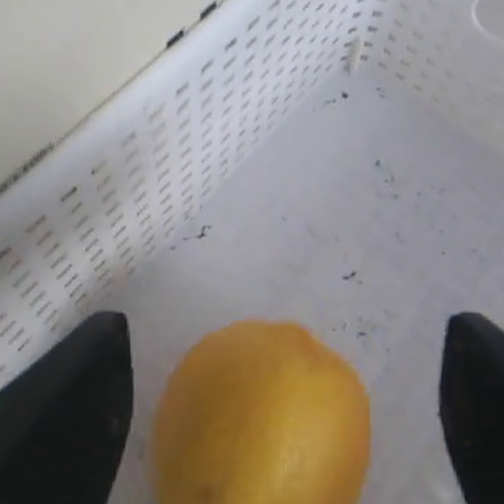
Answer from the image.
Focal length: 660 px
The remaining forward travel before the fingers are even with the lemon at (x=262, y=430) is 1.1in.
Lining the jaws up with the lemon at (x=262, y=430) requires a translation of 0.3in to the left and 1.6in down.
